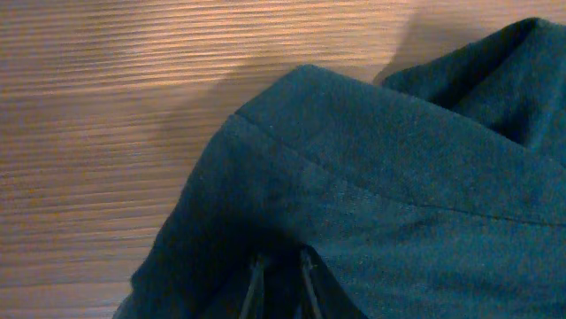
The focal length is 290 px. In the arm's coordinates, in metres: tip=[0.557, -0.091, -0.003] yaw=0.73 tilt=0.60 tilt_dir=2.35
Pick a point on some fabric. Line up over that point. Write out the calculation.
Fabric: at (400, 174)
Going straight down, the gripper lands at: (281, 258)
Error right in the image ~ 0.042 m
Error up in the image ~ 0.029 m
Image right, in the arm's axes = (cos(yaw), sin(yaw)) = (cos(0.73), sin(0.73)) = (0.745, 0.667)
Image up, in the arm's axes = (-sin(yaw), cos(yaw)) = (-0.667, 0.745)
Move = error right * image right + error up * image up = 0.042 * (0.745, 0.667) + 0.029 * (-0.667, 0.745) = (0.012, 0.050) m
Target = tip + move = (0.557, -0.091) + (0.012, 0.050) = (0.569, -0.041) m
Distance to move = sqrt(0.012**2 + 0.050**2) = 0.051 m
Lined up before moving (within 0.02 m)? 0.051 >= 0.02, so no
